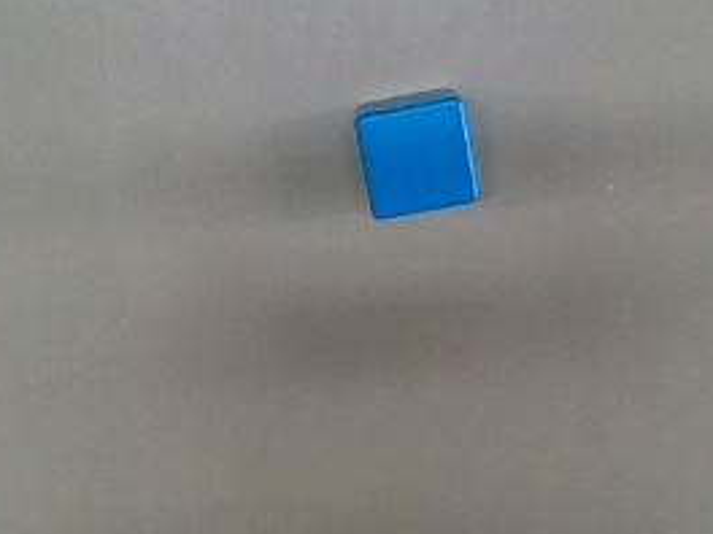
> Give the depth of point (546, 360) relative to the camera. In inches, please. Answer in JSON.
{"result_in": 21.7}
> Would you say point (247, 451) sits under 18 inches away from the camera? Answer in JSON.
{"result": false}
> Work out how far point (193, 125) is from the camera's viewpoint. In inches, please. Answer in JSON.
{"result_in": 20.5}
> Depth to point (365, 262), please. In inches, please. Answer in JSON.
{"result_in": 21.2}
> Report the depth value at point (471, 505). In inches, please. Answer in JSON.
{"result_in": 22.6}
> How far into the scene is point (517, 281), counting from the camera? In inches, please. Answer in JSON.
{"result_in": 21.2}
